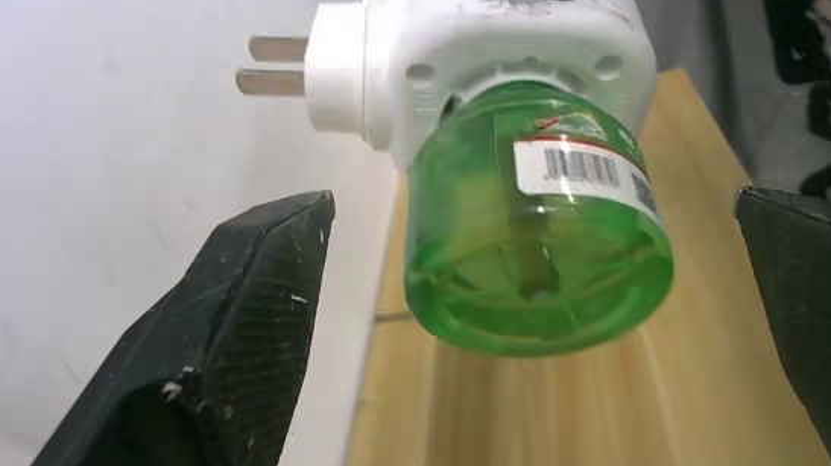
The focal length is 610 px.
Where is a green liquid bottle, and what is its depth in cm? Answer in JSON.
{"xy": [549, 219], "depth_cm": 8.5}
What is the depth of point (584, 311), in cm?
10.2
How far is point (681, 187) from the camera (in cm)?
44.1
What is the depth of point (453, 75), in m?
0.112
